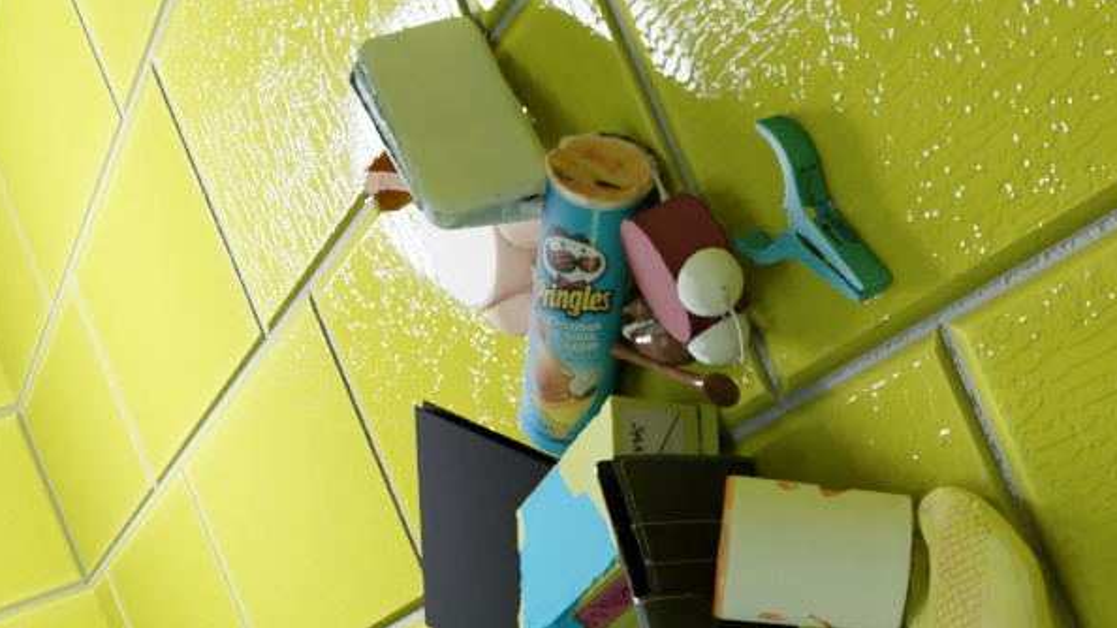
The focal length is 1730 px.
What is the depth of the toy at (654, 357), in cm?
111.1
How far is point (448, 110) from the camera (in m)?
1.158
